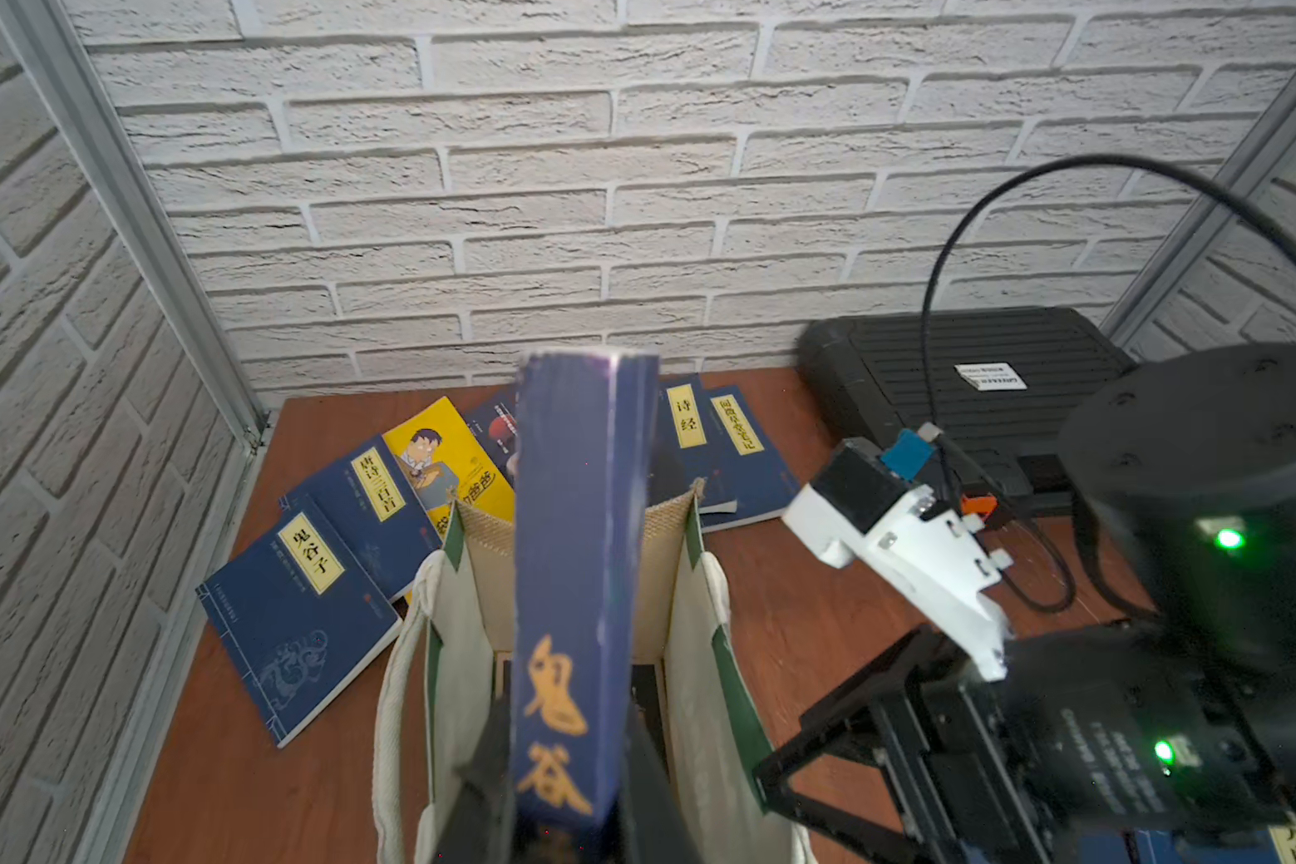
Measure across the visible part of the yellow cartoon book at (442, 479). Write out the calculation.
Real size ≈ 8.5 cm
Edges: (417, 496), (485, 452)
Size in pixels = √((485 - 417)² + (496 - 452)²) = 81 px
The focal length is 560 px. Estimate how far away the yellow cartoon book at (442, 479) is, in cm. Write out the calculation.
Depth = focal length × real size / size in pixels = 560 × 8.5 / 81 = 58.8 cm
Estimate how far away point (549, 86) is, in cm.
52.1
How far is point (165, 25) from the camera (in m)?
0.466
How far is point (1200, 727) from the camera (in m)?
0.159
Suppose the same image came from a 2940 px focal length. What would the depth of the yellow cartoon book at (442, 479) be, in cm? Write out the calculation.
Depth = focal length × real size / size in pixels = 2940 × 8.5 / 81 = 308.5 cm
